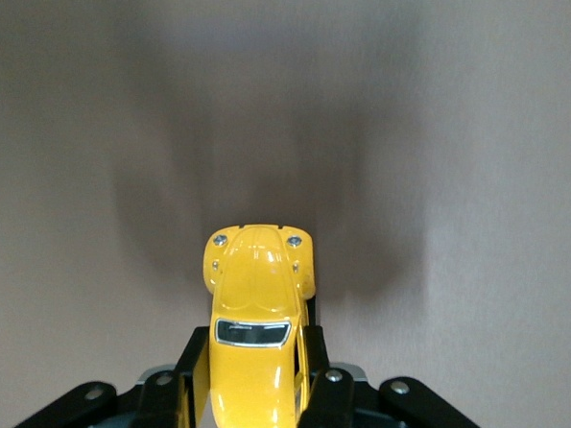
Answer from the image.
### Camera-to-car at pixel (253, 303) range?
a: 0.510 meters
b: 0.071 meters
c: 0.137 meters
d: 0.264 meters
c: 0.137 meters

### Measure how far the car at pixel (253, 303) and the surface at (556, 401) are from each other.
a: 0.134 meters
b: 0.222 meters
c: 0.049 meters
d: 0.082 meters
a: 0.134 meters

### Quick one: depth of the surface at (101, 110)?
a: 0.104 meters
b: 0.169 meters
b: 0.169 meters

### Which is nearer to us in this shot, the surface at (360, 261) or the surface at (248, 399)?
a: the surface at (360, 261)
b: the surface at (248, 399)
b: the surface at (248, 399)

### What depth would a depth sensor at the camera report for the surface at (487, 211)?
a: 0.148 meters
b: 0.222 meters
a: 0.148 meters

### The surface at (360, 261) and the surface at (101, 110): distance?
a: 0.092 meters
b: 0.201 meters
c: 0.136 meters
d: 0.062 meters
c: 0.136 meters

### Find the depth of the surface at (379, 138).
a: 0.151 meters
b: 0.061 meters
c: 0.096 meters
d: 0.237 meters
a: 0.151 meters

